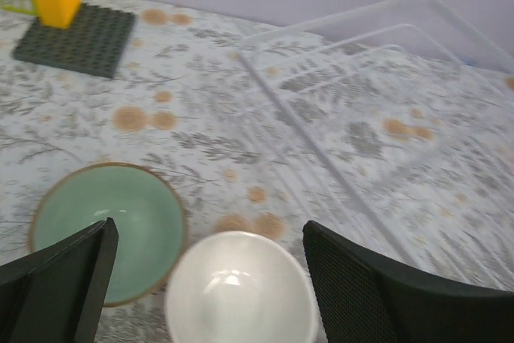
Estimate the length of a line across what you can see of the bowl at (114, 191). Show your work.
Real size ≈ 11.8 cm
Edges: (55, 184), (170, 270)
Size in pixels = √((170 - 55)² + (270 - 184)²) = 144 px
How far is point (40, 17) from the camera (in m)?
0.428
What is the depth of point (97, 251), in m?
0.125
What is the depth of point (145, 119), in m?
0.389
